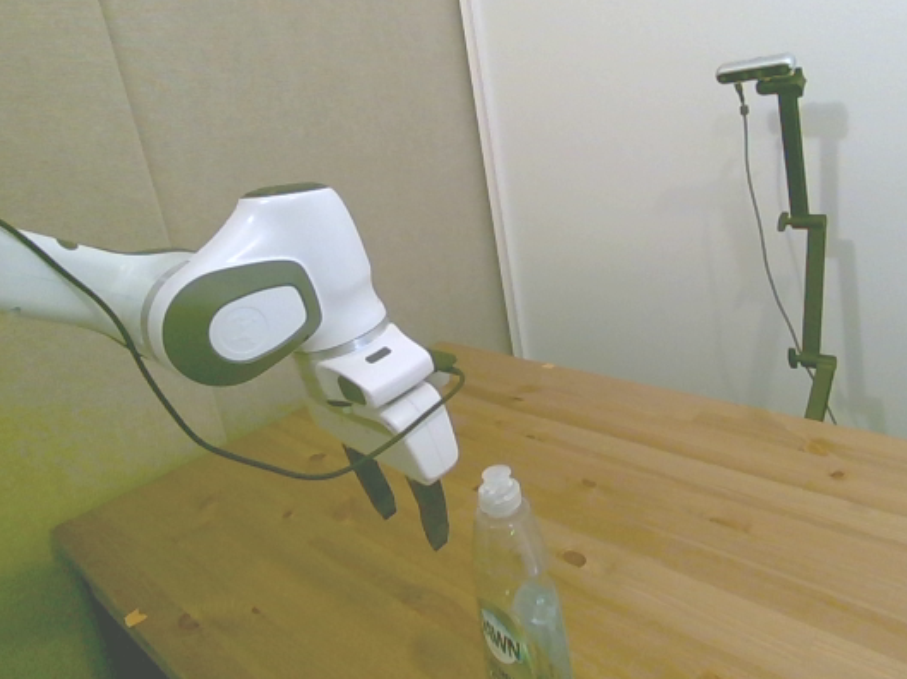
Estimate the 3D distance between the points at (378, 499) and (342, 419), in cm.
10.6
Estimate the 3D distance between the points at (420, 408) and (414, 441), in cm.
2.6
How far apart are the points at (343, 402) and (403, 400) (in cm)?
7.1
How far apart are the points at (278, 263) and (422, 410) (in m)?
0.16
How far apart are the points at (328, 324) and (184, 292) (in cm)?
11.2
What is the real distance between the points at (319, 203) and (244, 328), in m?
0.11
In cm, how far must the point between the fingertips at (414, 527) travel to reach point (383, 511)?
4.2
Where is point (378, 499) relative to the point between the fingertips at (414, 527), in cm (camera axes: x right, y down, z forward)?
-3.9, -2.1, 1.6
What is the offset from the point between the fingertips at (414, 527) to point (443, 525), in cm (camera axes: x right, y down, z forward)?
3.4, -1.7, -3.9
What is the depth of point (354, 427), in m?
0.61
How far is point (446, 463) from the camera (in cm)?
55.4
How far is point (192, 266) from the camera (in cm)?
48.5
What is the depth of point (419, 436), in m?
0.54
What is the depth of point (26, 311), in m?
0.49
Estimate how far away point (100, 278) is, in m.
0.52
